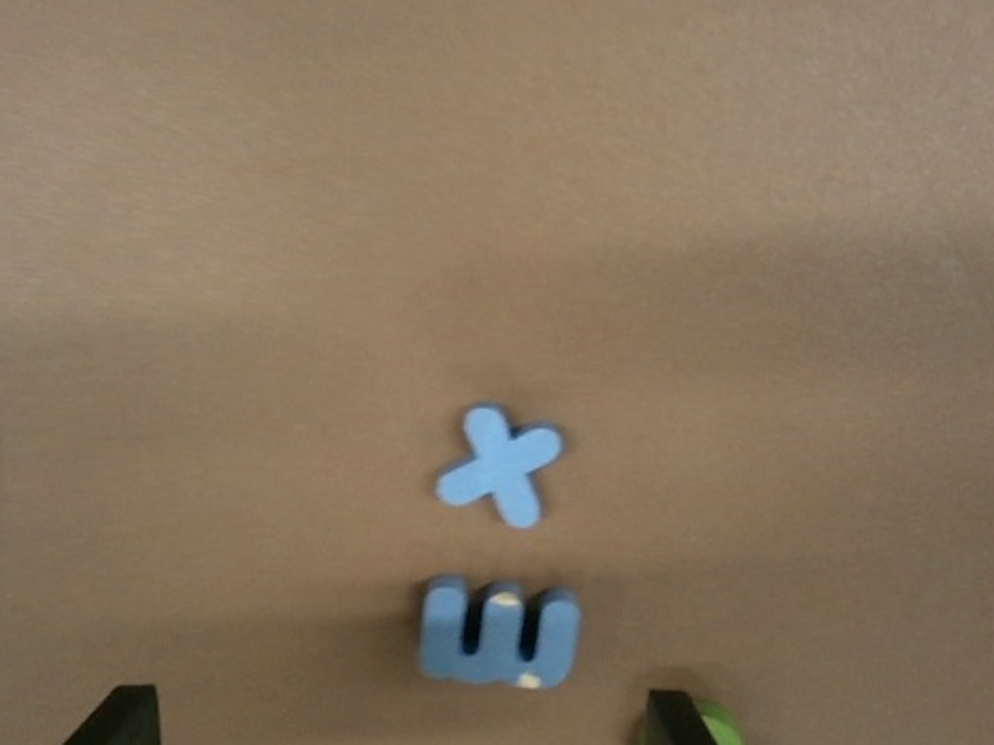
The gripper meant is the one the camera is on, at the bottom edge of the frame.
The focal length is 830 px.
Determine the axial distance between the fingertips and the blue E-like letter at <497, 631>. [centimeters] 3.1 cm
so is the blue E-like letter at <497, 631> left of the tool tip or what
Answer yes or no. no
